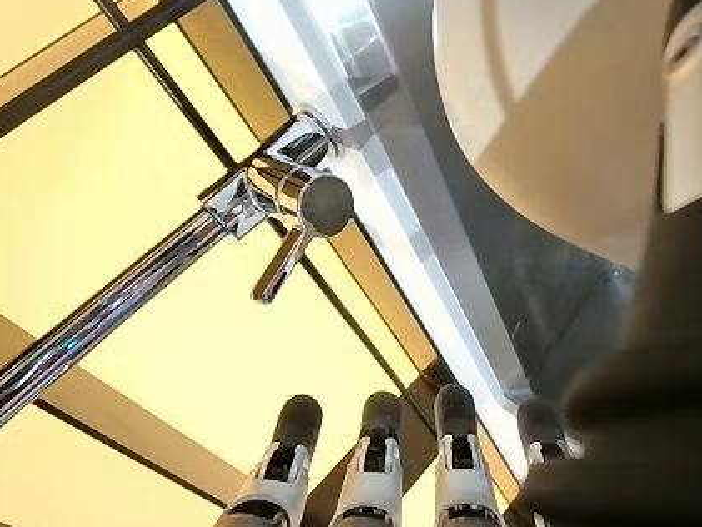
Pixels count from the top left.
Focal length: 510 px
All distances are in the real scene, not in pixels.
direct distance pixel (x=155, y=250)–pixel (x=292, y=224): 9.6 cm.
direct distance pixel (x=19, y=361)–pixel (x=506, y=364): 49.5 cm.
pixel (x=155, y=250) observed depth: 37.2 cm.
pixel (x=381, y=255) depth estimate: 51.9 cm.
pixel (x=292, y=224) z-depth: 35.9 cm.
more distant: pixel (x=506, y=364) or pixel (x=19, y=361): Pixel (x=506, y=364).
